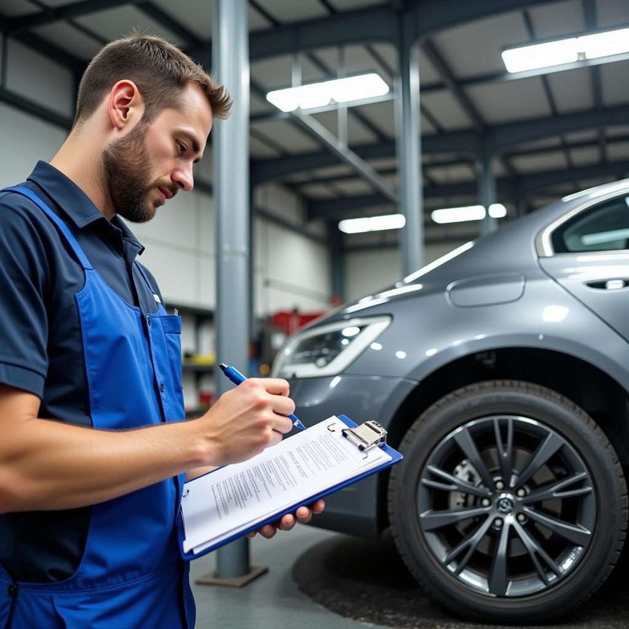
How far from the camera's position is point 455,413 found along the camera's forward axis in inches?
82.0

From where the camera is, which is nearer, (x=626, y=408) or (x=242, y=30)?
(x=626, y=408)

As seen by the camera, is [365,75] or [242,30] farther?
[365,75]

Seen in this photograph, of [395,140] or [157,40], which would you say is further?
[395,140]

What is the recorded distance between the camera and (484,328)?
210cm

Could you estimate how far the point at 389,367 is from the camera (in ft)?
7.08

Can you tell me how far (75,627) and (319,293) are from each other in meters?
17.2

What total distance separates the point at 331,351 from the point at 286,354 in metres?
0.28

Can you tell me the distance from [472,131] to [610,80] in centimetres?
245

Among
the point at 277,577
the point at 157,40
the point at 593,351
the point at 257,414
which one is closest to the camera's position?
the point at 257,414

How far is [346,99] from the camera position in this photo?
7723 mm

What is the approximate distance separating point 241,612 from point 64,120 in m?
8.23

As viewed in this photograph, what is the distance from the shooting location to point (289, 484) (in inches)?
42.4

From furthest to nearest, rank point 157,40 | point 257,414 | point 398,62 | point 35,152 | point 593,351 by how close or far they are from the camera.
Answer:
point 35,152
point 398,62
point 593,351
point 157,40
point 257,414

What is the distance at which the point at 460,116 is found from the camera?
37.0 ft

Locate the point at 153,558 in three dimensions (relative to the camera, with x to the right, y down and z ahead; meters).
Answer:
(-0.27, 0.41, 1.07)

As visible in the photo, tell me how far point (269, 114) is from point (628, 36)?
238 inches

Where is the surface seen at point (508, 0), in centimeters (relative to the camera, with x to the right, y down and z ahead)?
(200, -323, 655)

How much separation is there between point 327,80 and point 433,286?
19.2 ft

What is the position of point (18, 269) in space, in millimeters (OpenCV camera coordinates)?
(-414, -62, 890)

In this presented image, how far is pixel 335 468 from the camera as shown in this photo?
1.07 m

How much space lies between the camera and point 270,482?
1.12m

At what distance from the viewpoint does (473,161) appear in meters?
14.0
